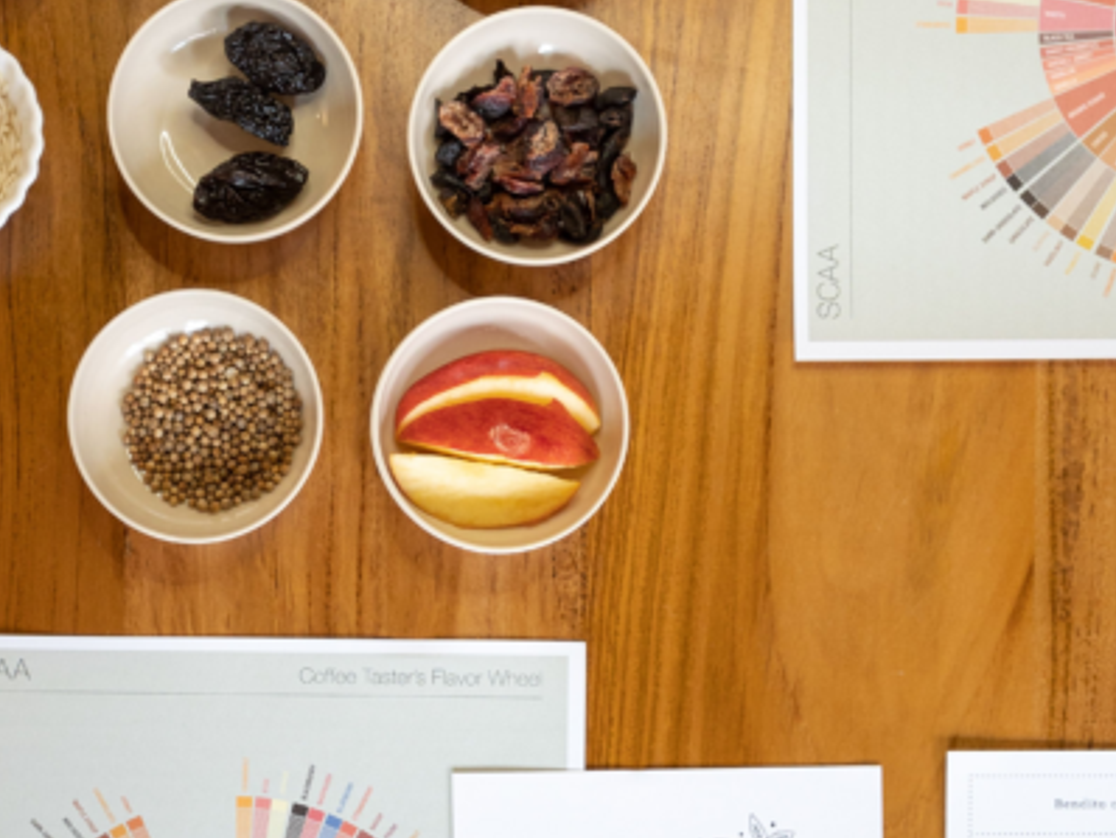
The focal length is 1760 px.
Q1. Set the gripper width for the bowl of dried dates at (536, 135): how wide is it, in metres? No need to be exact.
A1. 0.08 metres.

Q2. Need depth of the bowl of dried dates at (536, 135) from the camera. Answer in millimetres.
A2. 535 millimetres.

